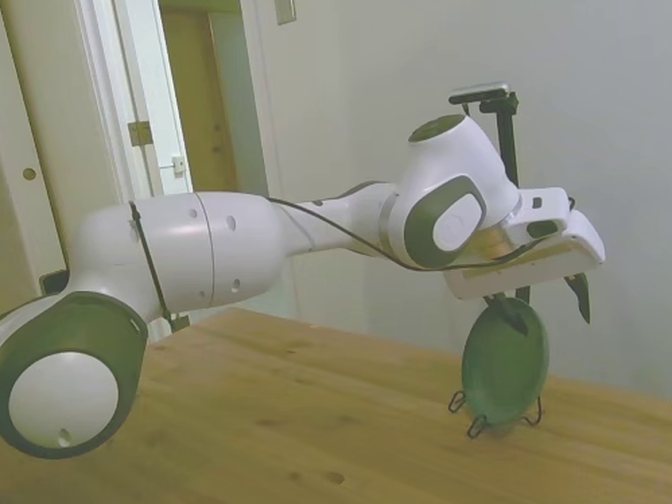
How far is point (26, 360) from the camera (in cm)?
35.9
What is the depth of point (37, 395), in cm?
35.6
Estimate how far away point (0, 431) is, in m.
0.36
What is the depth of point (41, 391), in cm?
35.6
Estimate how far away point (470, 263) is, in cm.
69.8
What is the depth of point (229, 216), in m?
0.47
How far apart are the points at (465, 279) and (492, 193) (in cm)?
15.5
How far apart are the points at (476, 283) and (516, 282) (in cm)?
5.1
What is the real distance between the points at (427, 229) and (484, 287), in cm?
20.8
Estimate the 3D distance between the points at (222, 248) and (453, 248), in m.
0.26
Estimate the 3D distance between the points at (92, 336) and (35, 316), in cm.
5.9
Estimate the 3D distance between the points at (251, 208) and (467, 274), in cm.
36.1
